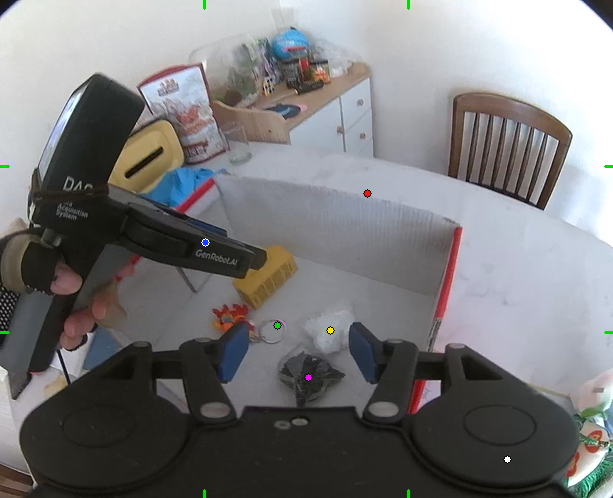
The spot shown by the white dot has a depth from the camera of 3.3 cm.
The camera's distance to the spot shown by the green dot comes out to 30.4 cm.
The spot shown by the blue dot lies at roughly 14.5 cm from the camera.
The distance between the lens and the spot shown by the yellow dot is 27.0 cm.
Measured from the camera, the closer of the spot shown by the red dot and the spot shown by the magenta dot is the spot shown by the magenta dot.
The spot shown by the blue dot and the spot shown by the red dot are 33.7 cm apart.
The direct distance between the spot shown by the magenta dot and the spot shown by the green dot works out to 8.1 cm.
